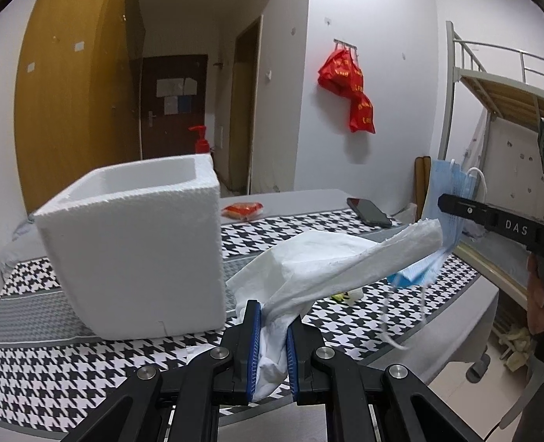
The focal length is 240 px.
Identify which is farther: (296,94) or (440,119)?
(440,119)

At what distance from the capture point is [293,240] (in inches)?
4.79

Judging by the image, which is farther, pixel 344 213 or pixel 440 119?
pixel 440 119

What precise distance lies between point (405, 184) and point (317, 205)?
1.883 meters

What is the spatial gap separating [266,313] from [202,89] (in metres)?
3.977

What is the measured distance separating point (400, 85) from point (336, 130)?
0.829 metres

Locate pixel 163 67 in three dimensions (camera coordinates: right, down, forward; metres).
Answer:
(-1.636, -2.420, 2.855)

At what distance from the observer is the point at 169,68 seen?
9.527 feet

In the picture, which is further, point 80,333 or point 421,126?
point 421,126

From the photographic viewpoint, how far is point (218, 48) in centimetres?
301.8

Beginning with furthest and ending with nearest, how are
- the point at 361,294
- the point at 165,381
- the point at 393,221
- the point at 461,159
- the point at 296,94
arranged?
1. the point at 461,159
2. the point at 296,94
3. the point at 393,221
4. the point at 361,294
5. the point at 165,381

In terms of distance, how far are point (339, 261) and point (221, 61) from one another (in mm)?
3807

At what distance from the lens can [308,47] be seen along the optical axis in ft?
3.929

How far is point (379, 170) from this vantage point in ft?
6.006

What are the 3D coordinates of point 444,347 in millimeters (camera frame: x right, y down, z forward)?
(222, 154, 212)

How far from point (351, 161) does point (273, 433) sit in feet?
5.762

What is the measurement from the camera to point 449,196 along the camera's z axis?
184mm

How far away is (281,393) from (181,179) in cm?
28.7

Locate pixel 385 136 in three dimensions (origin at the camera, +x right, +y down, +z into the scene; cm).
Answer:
(92.0, -70.7, 171.5)

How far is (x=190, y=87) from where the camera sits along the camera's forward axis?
317.7cm

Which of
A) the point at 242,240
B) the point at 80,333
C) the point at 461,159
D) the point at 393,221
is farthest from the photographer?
the point at 461,159

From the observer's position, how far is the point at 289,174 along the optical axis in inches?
63.79

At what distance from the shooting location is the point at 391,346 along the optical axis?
0.224 metres
